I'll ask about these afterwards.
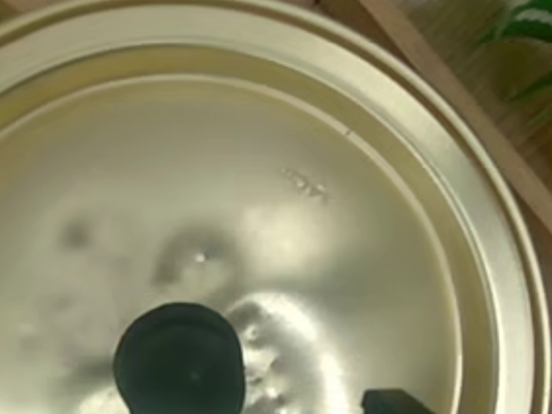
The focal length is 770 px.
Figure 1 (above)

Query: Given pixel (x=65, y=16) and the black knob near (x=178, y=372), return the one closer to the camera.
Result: the black knob near (x=178, y=372)
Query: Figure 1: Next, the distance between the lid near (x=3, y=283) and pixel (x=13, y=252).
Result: Somewhere around 0.007m.
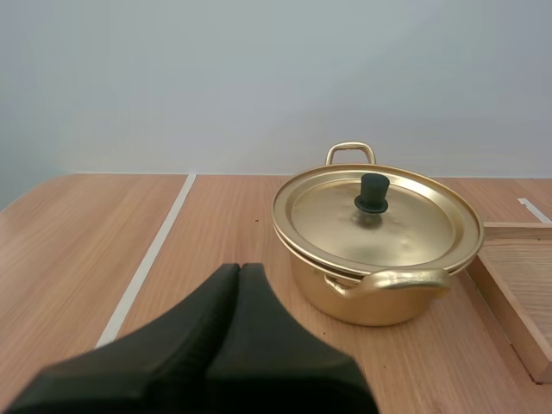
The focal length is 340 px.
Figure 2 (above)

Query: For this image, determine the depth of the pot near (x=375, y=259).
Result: It's roughly 0.236m from the lens.
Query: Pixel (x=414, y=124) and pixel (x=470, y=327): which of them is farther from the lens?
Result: It's pixel (x=414, y=124).
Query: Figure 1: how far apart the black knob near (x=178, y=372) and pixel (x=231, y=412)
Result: ~0.014m
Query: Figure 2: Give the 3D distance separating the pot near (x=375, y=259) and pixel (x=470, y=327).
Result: ~0.114m
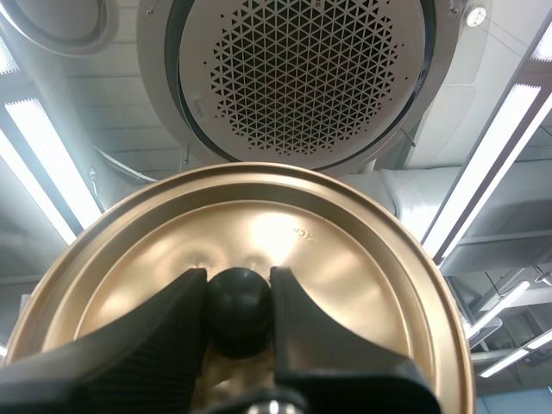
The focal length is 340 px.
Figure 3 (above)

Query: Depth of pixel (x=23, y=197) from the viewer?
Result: 1.569m.
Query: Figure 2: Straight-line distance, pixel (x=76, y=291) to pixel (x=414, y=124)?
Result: About 0.441m apart.
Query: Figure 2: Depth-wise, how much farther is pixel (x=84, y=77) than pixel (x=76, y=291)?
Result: Around 0.130m, I think.
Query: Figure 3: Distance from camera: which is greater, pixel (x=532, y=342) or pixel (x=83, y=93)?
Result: My answer is pixel (x=532, y=342).
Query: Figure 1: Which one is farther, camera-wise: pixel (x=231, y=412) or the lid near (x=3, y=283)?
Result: It's the lid near (x=3, y=283).
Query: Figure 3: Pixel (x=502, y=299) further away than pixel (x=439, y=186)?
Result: yes
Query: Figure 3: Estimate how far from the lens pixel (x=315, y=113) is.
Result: 1.090m, roughly.
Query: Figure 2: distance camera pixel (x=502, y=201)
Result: The camera is 0.437m from pixel (x=502, y=201).
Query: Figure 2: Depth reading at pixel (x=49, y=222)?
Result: 0.404m, roughly.
